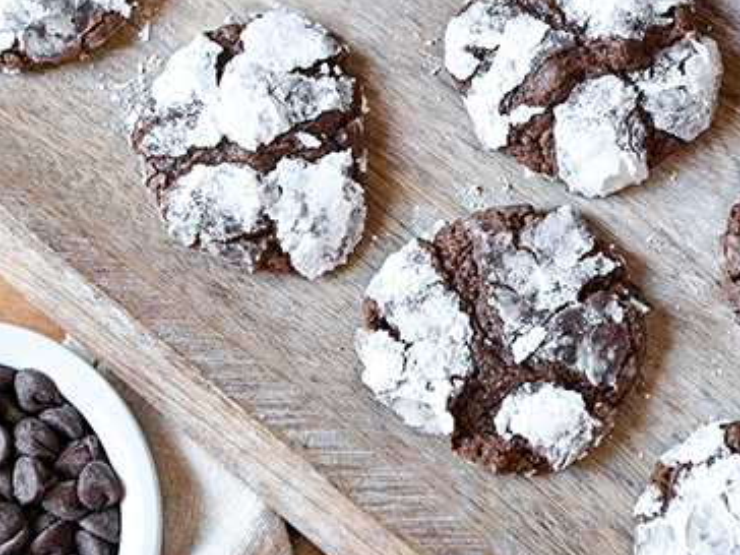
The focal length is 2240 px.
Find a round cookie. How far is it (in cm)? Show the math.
Location: (505, 336)
Endpoints: (366, 324), (641, 350)
Size in the image = √((641 - 366)² + (350 - 324)²) = 276 px
True size ≈ 6.1 cm
Distance from the camera = focal length · true size / size in the image = 2240 · 6.1 / 276 = 49.5 cm
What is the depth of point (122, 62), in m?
0.521
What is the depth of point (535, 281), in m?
0.496
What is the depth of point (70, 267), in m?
0.500
